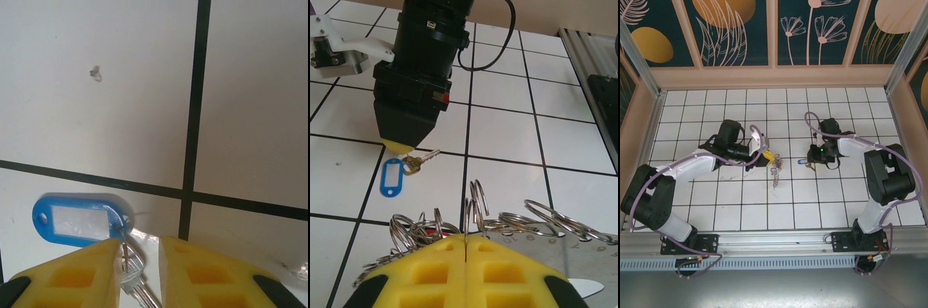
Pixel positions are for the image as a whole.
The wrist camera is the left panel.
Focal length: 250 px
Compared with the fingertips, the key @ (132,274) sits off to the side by 0.3 centimetres to the left.
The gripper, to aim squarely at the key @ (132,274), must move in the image down.
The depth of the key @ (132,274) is 11.1 centimetres.
